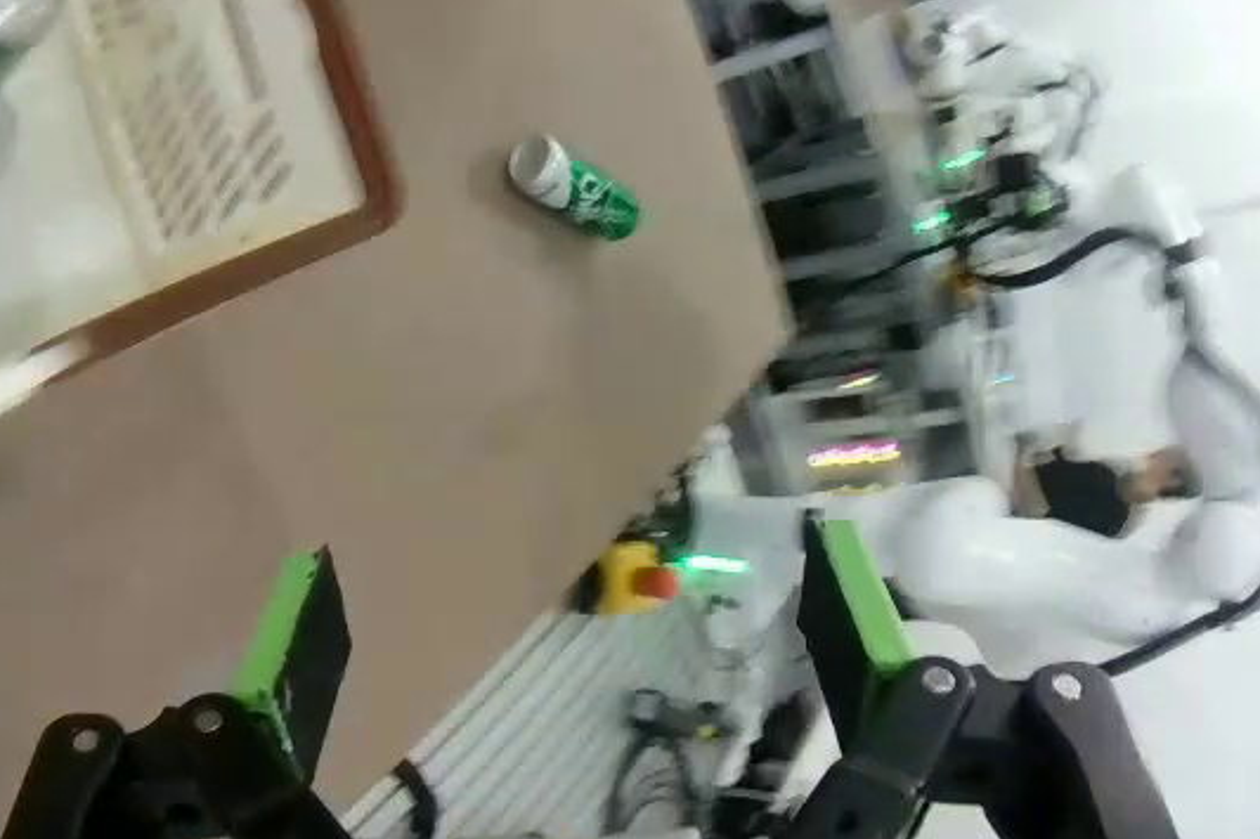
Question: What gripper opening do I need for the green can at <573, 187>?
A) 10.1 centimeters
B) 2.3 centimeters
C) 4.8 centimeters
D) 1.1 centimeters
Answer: C)

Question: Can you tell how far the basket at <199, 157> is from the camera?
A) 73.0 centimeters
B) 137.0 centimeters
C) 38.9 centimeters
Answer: C)

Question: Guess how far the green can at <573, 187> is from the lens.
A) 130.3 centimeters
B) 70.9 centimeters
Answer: B)

